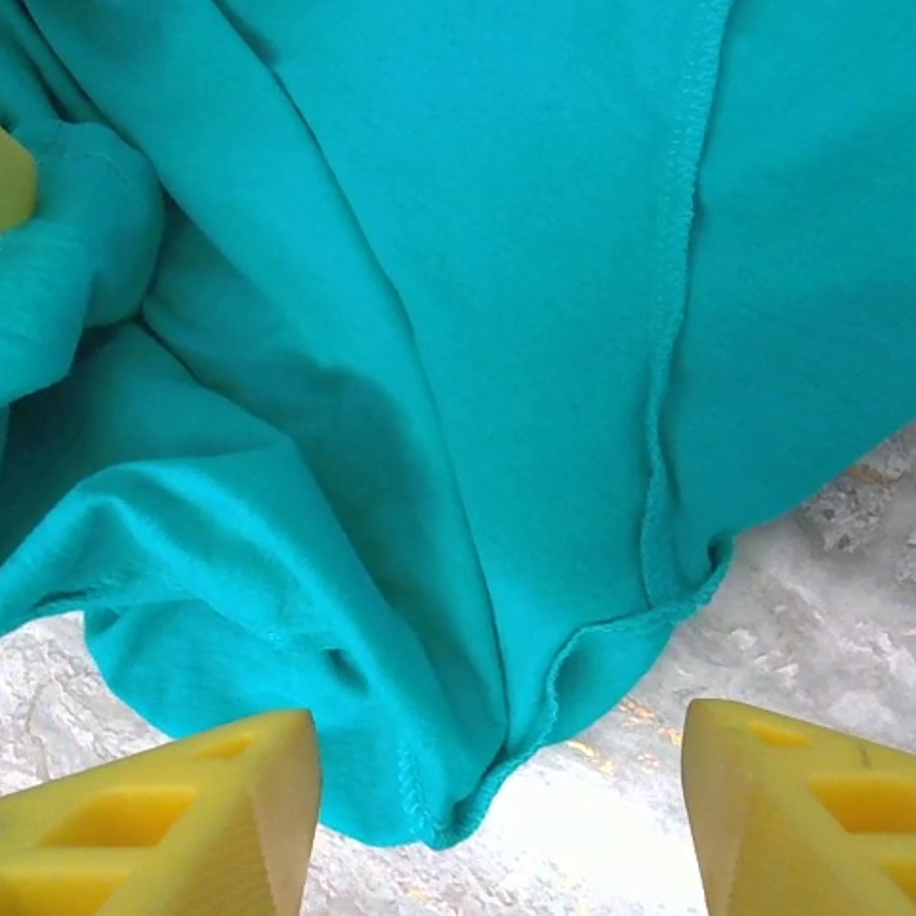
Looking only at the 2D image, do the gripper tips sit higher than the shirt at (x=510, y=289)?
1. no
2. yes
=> 1.
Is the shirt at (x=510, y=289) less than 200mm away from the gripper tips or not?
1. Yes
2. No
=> 1.
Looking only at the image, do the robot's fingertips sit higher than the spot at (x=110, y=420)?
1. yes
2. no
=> 2.
